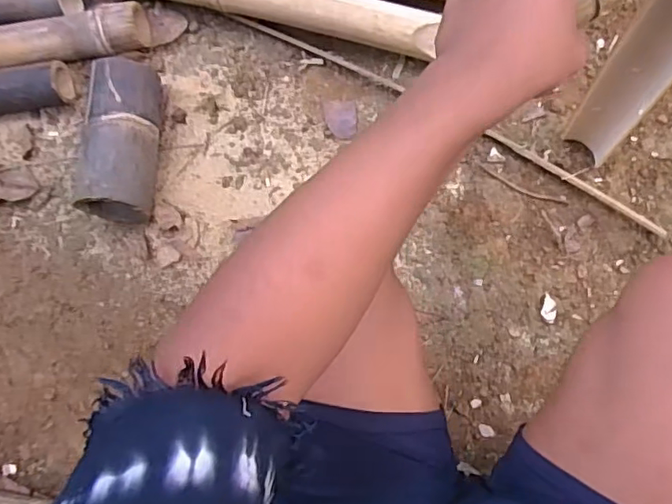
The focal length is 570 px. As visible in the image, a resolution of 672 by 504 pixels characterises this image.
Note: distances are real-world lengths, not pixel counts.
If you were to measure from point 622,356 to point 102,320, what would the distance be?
75.5 cm

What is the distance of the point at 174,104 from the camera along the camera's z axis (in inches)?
35.79

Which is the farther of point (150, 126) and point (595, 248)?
point (150, 126)

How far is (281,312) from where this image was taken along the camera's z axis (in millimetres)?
272

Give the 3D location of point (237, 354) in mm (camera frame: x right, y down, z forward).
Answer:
(-43, 46, 259)

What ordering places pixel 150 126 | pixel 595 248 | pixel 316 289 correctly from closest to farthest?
pixel 316 289 < pixel 595 248 < pixel 150 126

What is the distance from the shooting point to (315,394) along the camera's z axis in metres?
0.417

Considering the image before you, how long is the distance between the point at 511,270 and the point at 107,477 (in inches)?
25.39

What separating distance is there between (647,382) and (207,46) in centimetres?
80.4

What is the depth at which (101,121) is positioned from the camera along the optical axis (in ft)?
2.717

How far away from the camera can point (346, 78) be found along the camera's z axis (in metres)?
0.873

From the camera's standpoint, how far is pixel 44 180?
3.044 feet

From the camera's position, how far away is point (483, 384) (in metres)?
0.781

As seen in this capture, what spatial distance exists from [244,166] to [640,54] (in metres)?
0.550

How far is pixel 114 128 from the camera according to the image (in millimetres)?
820

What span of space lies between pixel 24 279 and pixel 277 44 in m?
0.534

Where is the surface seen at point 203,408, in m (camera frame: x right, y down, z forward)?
(-0.055, 0.066, 0.246)

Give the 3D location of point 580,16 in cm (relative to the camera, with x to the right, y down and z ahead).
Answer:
(15.2, -14.6, 34.0)

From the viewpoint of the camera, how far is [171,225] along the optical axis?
87.3 cm

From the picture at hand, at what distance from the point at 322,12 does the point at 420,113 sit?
59.4cm

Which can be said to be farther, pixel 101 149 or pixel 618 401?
pixel 101 149

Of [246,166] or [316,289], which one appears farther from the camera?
[246,166]

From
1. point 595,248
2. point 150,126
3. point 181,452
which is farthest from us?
point 150,126
